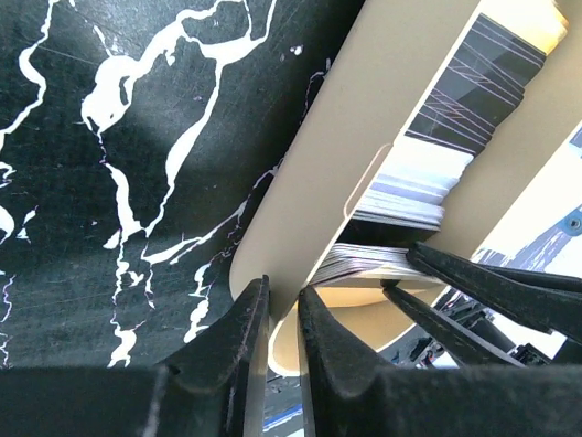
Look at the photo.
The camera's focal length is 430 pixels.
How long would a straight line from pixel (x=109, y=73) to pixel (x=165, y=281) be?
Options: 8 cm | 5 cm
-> 8 cm
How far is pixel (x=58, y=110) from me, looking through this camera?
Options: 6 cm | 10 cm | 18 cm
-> 10 cm
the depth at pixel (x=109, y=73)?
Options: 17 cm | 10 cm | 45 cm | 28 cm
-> 10 cm
